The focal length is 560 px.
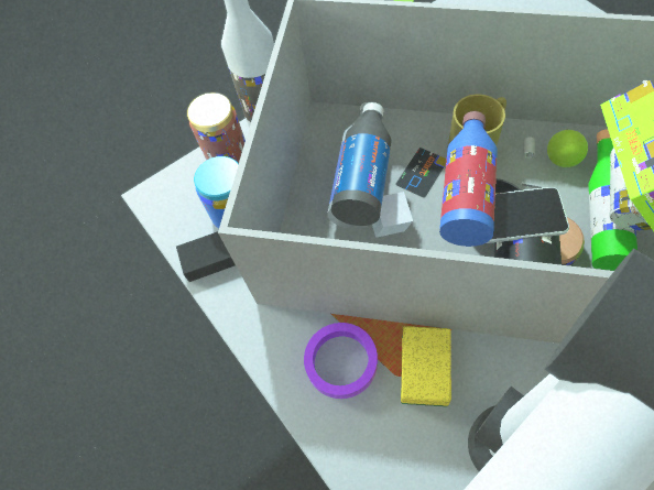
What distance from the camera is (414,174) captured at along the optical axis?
0.91 metres

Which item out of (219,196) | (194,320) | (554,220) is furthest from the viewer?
(194,320)

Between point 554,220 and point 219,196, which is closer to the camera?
point 554,220

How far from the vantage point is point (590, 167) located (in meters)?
0.89

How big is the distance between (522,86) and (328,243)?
0.47m

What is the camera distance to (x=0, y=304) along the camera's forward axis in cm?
166.7

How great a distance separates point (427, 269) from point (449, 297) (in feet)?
0.27

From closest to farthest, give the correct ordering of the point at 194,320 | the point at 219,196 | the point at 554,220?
the point at 554,220 < the point at 219,196 < the point at 194,320

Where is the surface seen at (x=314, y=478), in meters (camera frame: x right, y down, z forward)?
(-0.030, 0.568, 1.366)

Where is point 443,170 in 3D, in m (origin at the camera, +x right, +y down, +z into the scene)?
(0.191, -0.123, 0.913)

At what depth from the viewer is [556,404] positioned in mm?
254

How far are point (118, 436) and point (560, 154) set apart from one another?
1252 mm

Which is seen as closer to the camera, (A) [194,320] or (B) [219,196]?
(B) [219,196]

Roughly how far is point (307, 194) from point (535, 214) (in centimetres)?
36.3

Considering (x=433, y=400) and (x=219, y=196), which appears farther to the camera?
(x=219, y=196)

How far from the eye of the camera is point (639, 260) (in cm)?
24.7

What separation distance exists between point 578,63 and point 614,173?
186 mm

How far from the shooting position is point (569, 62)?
821 mm

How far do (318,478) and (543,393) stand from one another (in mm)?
1093

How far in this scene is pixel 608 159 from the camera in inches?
33.05

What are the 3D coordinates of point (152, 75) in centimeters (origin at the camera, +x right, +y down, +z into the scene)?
(-62.9, -61.3, 204.5)

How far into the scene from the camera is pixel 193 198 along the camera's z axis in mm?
934

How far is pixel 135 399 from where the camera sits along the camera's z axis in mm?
1499
